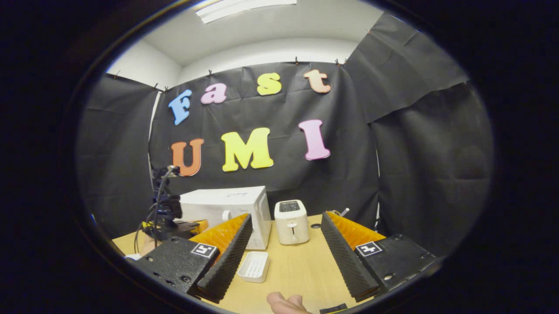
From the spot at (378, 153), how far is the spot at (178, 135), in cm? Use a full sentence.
As the crow flies, the spot at (378, 153) to the spot at (178, 135) is 151.0 cm.
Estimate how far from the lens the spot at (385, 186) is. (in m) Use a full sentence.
The distance from the camera to the spot at (385, 186) is 0.724 m.
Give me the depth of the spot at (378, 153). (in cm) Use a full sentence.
In this image, the depth of the spot at (378, 153) is roughly 79.2 cm.
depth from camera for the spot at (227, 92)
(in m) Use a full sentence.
The spot at (227, 92) sits 0.960 m from the camera.
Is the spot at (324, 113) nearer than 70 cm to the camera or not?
No.
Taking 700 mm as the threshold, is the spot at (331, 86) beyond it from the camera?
Yes.
